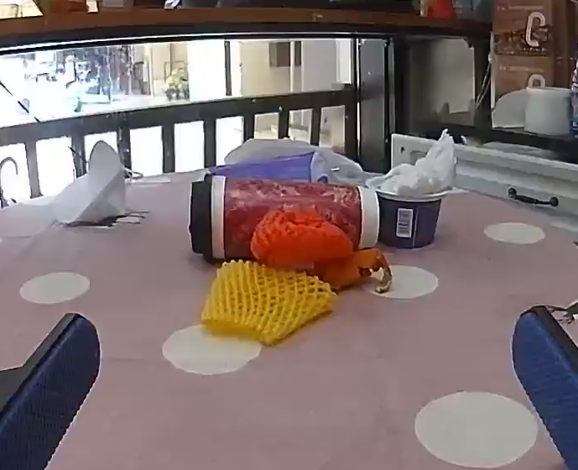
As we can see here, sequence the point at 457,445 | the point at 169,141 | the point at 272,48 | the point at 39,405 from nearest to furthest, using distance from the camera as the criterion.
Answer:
the point at 39,405 → the point at 457,445 → the point at 169,141 → the point at 272,48

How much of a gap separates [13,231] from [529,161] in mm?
872

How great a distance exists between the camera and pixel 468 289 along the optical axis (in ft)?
1.409

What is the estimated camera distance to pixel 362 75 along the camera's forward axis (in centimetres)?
176.5

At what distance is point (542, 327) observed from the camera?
95 millimetres

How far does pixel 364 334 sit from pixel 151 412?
164mm

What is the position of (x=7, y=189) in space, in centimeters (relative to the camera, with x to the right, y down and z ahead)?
(-77.5, -10.5, 127.0)

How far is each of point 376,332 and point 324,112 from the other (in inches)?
60.82

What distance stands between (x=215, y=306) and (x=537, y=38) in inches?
44.38

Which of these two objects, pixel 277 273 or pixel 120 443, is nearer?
pixel 120 443

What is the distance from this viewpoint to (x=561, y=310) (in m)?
0.376

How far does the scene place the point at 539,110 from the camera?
3.130 feet

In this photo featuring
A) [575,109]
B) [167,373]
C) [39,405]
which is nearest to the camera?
[39,405]

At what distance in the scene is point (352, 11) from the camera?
1054mm

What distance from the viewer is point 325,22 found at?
3.307ft

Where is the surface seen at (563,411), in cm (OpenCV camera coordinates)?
(5.0, 3.5, 8.3)

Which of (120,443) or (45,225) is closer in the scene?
(120,443)

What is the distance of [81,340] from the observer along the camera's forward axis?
10.9cm

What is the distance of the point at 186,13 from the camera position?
83.7 centimetres

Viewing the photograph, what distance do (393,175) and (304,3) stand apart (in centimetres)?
67.6

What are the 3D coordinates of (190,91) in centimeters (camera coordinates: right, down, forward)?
(-31.2, -44.5, 156.0)

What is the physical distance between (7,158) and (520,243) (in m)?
1.262

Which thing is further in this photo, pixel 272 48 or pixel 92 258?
pixel 272 48
